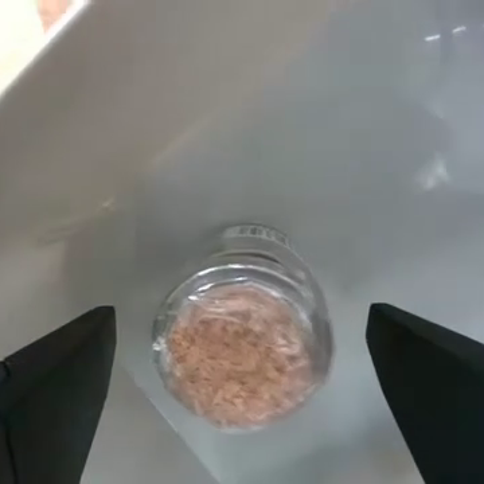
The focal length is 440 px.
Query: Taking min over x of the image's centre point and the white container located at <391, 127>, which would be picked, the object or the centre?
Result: The centre
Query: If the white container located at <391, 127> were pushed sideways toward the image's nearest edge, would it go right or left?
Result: Right
